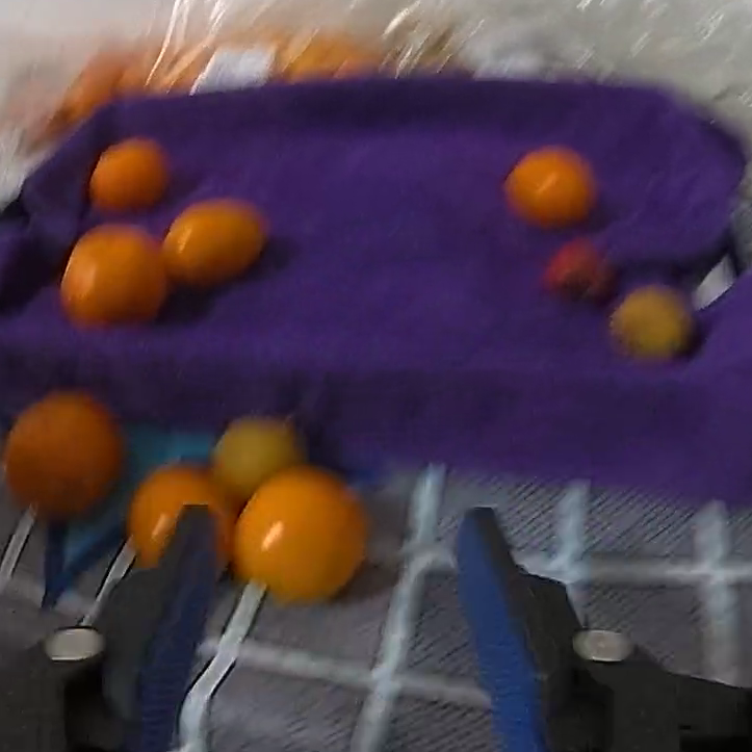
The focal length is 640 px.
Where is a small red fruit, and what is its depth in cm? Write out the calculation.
Position in the image: (577, 269)
Edges: (556, 252), (601, 296)
Apparent span = sqrt((601 - 556)^2 + (296 - 252)^2) = 63 px
True span: about 2.2 cm
Distance = focal length * true span / apparent span = 640 * 2.2 / 63 = 22.3 cm
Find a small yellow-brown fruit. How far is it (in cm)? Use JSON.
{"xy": [650, 325], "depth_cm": 18.5}
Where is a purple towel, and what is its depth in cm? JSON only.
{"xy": [388, 195], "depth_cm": 29.1}
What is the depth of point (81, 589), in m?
0.17
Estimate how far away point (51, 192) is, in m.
0.31
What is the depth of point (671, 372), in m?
0.16
